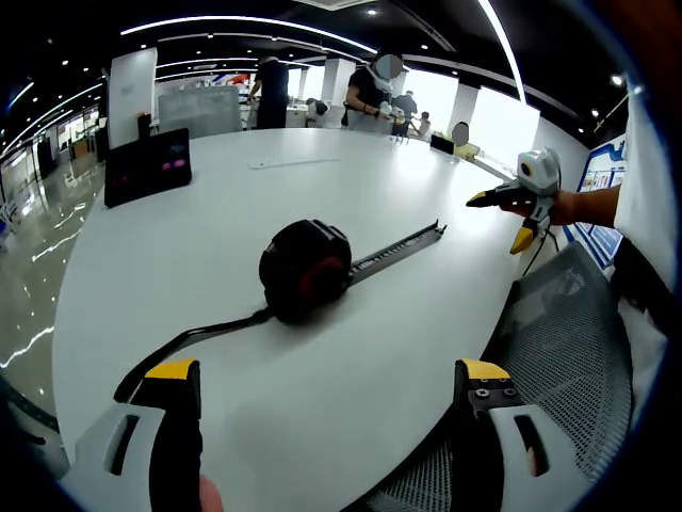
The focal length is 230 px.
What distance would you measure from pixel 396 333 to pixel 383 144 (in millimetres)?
1145

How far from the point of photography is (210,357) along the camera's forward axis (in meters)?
0.164

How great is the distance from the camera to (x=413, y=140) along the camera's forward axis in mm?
1669

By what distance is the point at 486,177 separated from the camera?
119.7 centimetres

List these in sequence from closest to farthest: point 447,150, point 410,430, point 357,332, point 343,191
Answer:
point 410,430 < point 357,332 < point 343,191 < point 447,150

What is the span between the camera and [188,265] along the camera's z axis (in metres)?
0.240

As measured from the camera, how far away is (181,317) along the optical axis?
0.610 feet

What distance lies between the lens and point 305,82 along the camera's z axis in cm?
482.2

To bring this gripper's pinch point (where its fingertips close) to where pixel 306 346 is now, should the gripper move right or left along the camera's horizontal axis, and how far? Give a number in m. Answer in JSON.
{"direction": "left", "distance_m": 0.030}

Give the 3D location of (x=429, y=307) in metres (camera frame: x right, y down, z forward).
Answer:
(0.115, 0.059, 0.253)

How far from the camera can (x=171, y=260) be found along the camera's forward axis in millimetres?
239

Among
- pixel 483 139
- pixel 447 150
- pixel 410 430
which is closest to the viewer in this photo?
pixel 410 430

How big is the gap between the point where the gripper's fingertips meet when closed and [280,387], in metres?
0.080

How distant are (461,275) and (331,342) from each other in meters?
0.237

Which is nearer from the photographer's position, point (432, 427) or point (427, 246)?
point (432, 427)

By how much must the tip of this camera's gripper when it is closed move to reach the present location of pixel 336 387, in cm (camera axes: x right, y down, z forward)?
(-0.2, 4.9, 5.2)

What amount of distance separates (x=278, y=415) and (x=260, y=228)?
0.834 feet

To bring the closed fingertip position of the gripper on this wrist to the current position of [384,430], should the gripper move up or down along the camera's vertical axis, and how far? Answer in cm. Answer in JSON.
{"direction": "down", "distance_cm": 8.0}

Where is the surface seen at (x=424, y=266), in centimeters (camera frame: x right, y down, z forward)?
(13.3, 1.1, 31.6)

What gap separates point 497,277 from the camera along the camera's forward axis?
1.065 feet

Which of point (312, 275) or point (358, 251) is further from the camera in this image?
point (358, 251)

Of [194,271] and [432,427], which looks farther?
[194,271]

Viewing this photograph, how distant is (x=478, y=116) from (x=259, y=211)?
528.9 centimetres

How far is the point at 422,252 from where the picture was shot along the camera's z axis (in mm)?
343

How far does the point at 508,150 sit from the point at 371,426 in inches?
207.53

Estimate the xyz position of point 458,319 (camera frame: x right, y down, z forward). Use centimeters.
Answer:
(15.4, 7.5, 24.4)

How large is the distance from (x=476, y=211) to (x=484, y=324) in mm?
456
